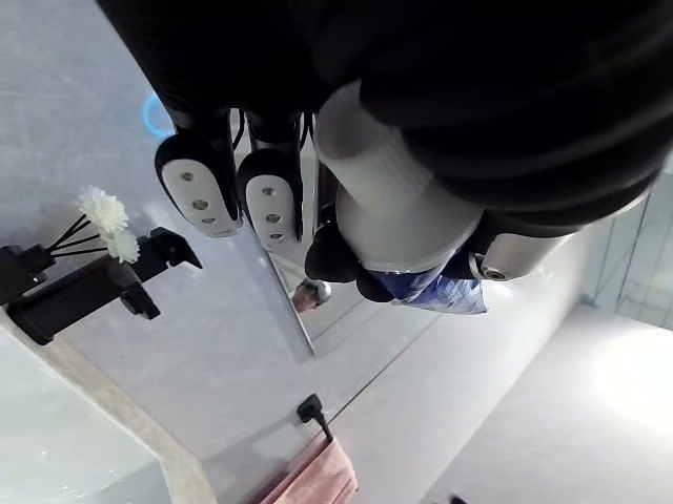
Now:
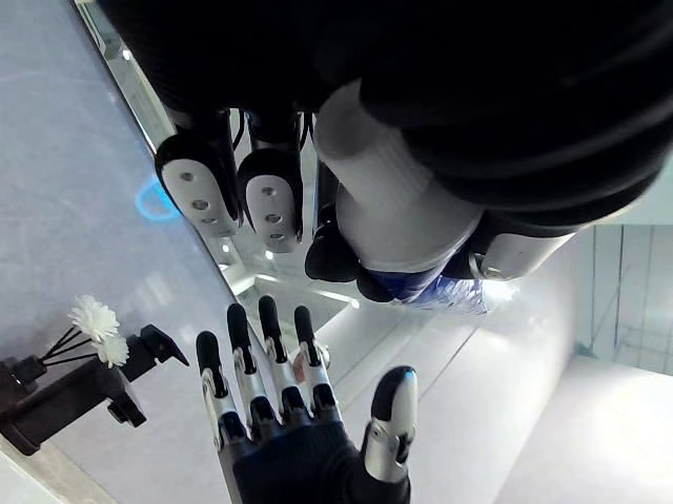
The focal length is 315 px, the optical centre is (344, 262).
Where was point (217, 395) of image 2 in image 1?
moved
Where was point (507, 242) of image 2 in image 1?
on the gripper
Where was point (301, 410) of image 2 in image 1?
moved
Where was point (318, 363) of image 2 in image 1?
moved
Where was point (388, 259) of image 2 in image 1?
on the gripper
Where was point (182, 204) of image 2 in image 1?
on the gripper
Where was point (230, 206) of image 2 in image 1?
on the gripper
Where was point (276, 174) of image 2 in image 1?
on the gripper
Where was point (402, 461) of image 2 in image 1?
moved
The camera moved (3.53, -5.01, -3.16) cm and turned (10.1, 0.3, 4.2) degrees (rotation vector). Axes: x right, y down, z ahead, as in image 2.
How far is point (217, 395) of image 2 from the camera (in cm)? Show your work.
Match in image 1: it moved, so can't triangulate
Depth ≈ 20.1 cm
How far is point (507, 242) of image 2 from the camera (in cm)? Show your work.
Match in image 1: it moves with the camera, so can't triangulate
Depth ≈ 9.2 cm
